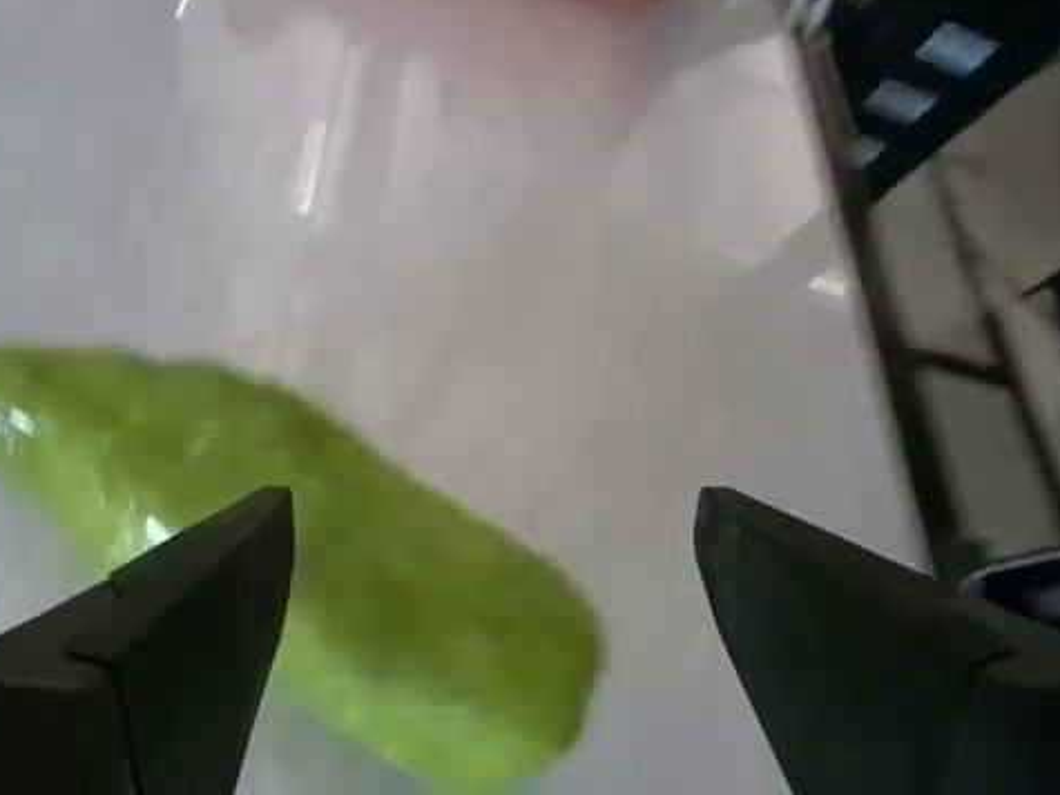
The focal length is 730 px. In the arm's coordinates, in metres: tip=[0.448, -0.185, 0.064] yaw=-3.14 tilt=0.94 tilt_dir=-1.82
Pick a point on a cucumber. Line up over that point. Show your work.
Cucumber: pixel (440, 648)
Going straight down, the gripper lands at: (462, 562)
Offset right in the picture ≈ -0.005 m
Offset up in the picture ≈ -0.015 m
Picture right, in the arm's axes = (cos(yaw), sin(yaw)) = (cos(-3.14), sin(-3.14)) = (-1.000, -0.002)
Picture up, in the arm's axes = (-sin(yaw), cos(yaw)) = (0.002, -1.000)
Move = offset right × picture right + offset up × picture up = -0.005 × (-1.000, -0.002) + (-0.015) × (0.002, -1.000) = (0.005, 0.015) m
Target = tip + move = (0.448, -0.185) + (0.005, 0.015) = (0.453, -0.170) m
Length of the move = √(0.005² + 0.015²) = 0.016 m
Lined up already (within 0.02 m)? 0.016 < 0.02, so yes
